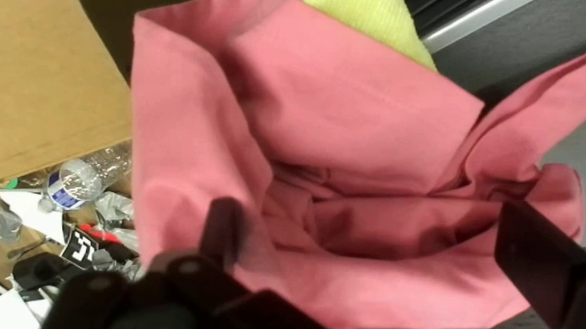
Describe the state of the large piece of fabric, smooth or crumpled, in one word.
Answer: Crumpled
How do the point at <81, 229> and the crumpled pink t-shirt at pixel <360, 119> compare, which is closer to the camera?
Answer: The crumpled pink t-shirt at pixel <360, 119>
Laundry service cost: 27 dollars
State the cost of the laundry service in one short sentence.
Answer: The laundry service costs 27 dollars.
What distance is the point at <290, 128> from the camera at? Measure in inches.
Answer: About 7.7 in
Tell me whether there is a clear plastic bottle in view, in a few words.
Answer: Yes, there is.
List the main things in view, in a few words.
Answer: Pink cloth, yellow cloth, plastic bottle, cardboard, assorted litter, black gripper
